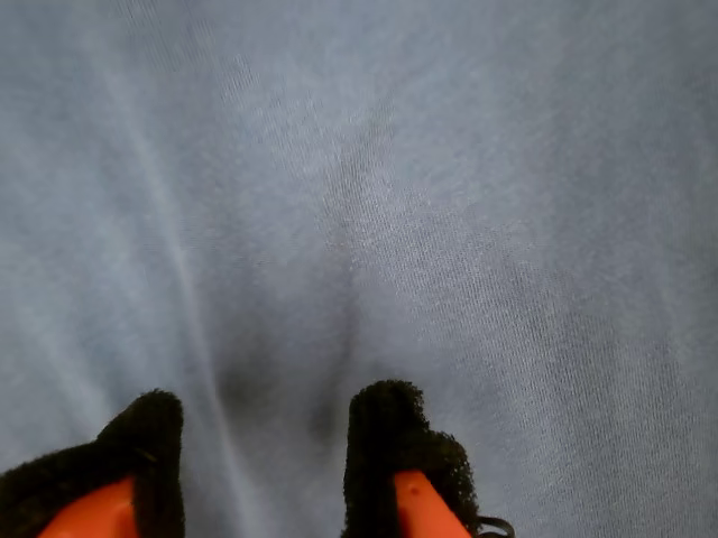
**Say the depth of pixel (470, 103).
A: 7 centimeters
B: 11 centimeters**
B: 11 centimeters

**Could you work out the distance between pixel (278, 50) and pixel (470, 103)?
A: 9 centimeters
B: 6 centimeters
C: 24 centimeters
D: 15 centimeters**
B: 6 centimeters

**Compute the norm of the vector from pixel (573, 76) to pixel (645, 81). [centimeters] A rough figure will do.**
2 centimeters

